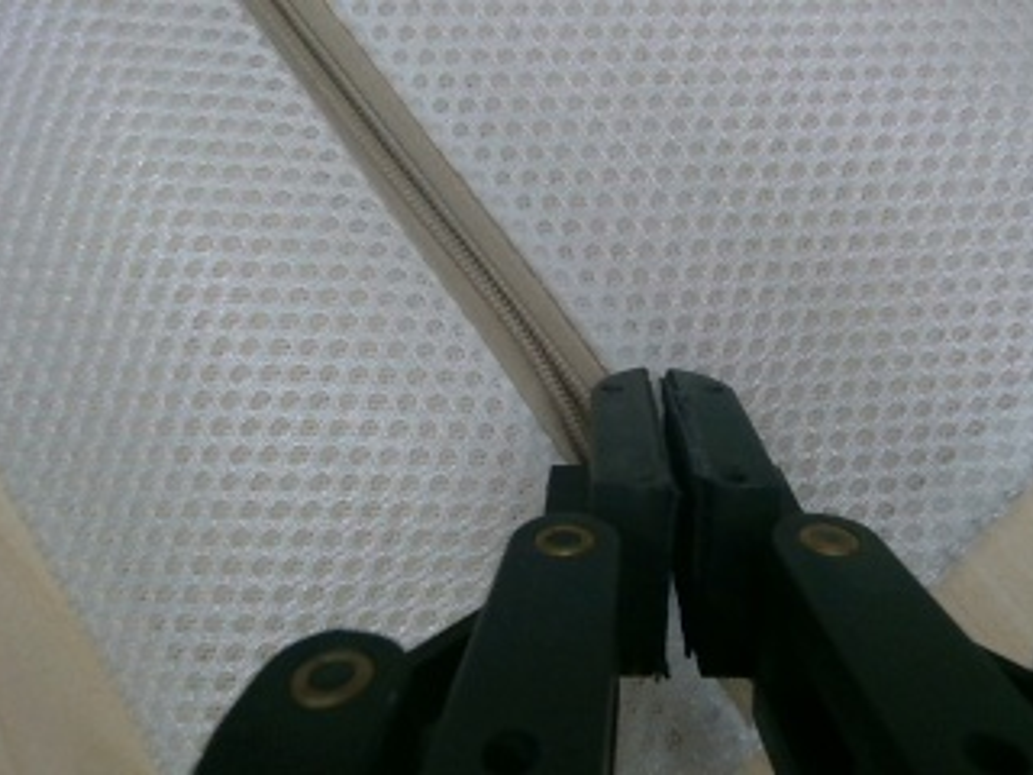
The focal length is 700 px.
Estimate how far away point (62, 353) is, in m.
0.10
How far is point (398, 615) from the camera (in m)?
0.09
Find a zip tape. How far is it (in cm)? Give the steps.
Pixel: (443, 227)
Endpoints: (408, 233), (469, 190)
Size in the image = √((469 - 408)² + (233 - 190)²) = 75 px
Real size ≈ 1.1 cm
Distance from the camera = focal length · real size / size in the image = 700 · 1.1 / 75 = 10.3 cm
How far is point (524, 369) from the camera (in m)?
0.10
